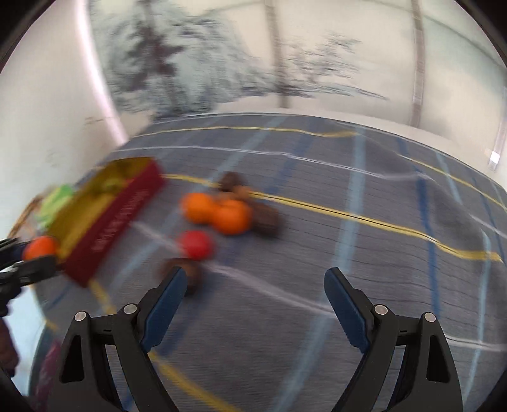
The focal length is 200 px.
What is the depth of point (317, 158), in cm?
29.7
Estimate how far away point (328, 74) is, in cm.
48.9
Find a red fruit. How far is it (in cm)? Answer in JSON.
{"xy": [196, 243], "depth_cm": 17.9}
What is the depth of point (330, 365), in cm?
10.5
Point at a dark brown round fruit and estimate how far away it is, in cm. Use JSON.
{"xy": [194, 271], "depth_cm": 16.6}
